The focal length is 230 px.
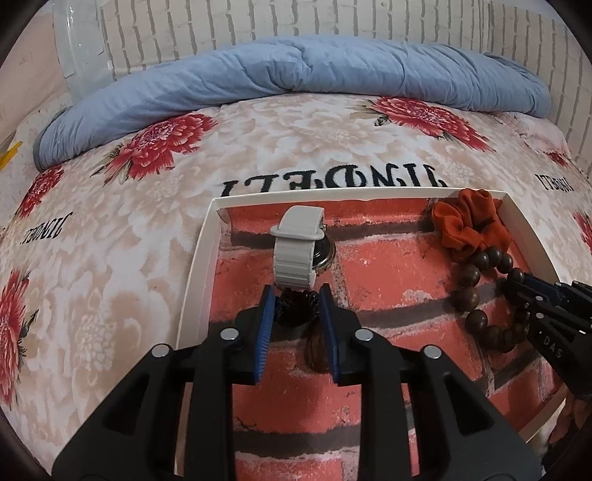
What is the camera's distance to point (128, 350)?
12.9cm

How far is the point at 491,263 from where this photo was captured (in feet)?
0.469

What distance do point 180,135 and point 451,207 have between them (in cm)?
44.9

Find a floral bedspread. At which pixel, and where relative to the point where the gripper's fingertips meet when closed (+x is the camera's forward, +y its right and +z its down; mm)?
(111,229), offset (85, -228, -42)

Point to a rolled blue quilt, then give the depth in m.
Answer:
(296, 78), 0.435 m

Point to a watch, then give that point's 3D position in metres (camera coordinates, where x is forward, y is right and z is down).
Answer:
(296, 252), at (0.118, 0.000, 0.008)

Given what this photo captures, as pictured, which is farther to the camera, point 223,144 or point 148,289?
point 223,144

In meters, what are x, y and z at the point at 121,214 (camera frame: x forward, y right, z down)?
(0.234, -0.228, -0.028)

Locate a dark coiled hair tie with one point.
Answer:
[298,307]

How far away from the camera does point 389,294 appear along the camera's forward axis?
0.156 metres

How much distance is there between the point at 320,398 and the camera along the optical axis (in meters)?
0.113

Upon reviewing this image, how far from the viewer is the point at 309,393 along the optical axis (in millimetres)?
115

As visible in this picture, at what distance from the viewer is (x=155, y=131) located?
0.403m

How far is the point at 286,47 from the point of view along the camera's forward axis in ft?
1.392

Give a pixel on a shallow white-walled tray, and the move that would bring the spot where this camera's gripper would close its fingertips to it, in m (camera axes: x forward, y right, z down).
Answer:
(202, 259), offset (0.024, -0.067, -0.018)

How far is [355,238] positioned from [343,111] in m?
0.315

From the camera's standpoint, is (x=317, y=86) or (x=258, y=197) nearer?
(x=258, y=197)

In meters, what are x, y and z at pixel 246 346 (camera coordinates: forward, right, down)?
(0.073, -0.017, 0.039)

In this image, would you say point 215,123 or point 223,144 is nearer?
point 223,144

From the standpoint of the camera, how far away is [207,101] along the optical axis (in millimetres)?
450

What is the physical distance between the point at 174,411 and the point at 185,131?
0.465 metres

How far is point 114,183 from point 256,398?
38.3cm
